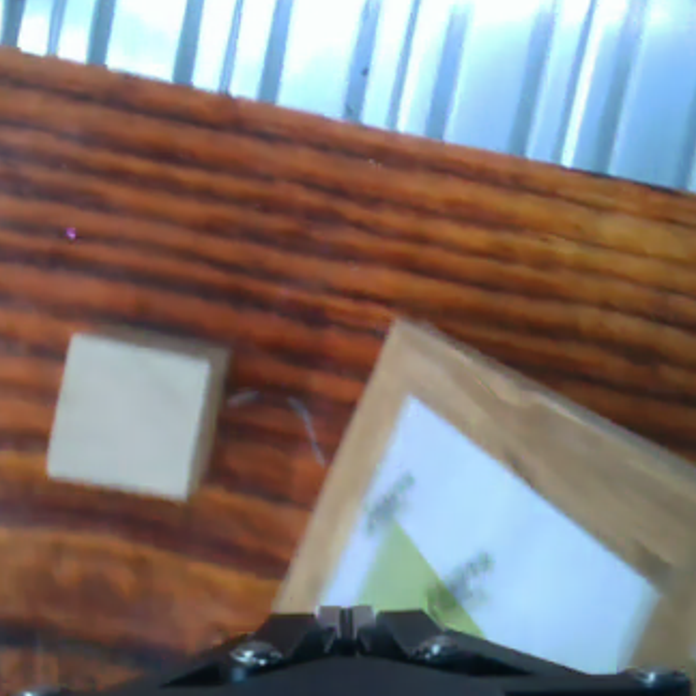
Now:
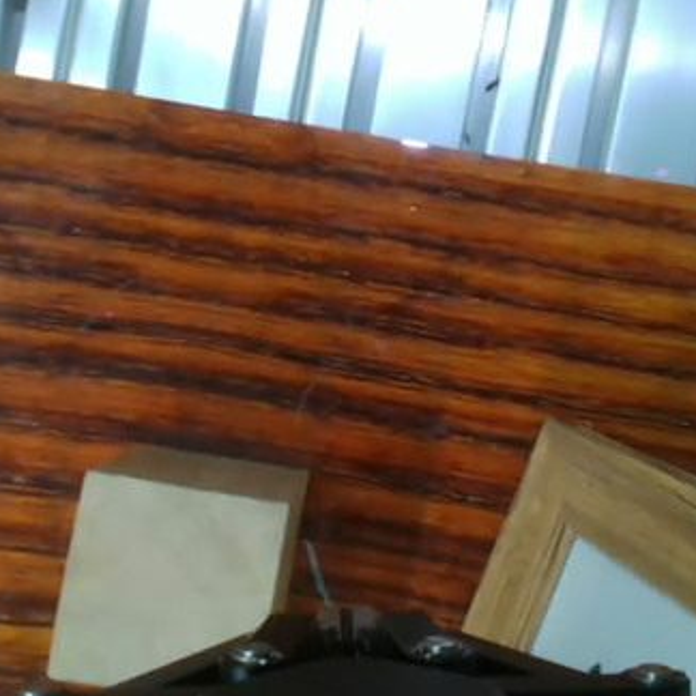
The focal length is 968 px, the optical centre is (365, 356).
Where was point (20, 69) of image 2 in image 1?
[21, 44]
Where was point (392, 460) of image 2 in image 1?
[288, 342]
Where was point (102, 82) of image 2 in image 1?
[83, 57]
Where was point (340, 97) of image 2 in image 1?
[256, 74]
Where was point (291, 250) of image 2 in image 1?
[219, 187]
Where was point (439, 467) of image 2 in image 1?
[321, 347]
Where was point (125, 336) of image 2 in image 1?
[97, 245]
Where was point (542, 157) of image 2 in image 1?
[402, 127]
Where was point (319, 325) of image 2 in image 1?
[238, 243]
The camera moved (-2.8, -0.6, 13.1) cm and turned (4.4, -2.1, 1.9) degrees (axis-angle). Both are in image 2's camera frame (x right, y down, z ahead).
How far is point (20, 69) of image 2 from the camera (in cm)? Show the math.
Match in image 1: (21, 44)
Lens distortion: small
Without the rotation = (21, 44) rotated by (-4.4, 2.1, -1.9) degrees = (59, 138)
Parallax in y = 138 - 69 = 69 px
Pixels from centre = 138 - 356 = -218 px
Depth = (focal length × move down - pixels from centre × move ahead) / parallax = (968 × (-0.6) - (-218) × 13.1) / 69 = (-580.8 - (-2855.8)) / 69 = 2275 / 69 = 33.0 cm
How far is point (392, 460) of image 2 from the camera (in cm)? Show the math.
Match in image 1: (288, 342)
Lens distortion: small
Without the rotation = (288, 342) rotated by (-4.4, 2.1, -1.9) degrees = (324, 418)
Parallax in x = 324 - 392 = -68 px
Pixels from centre = 324 - 365 = -41 px
Depth = (focal length × move right - pixels from centre × move ahead) / parallax = (968 × (-2.8) - (-41) × 13.1) / (-68) = (-2710.4 - (-537.1)) / (-68) = -2173.3 / (-68) = 32.0 cm
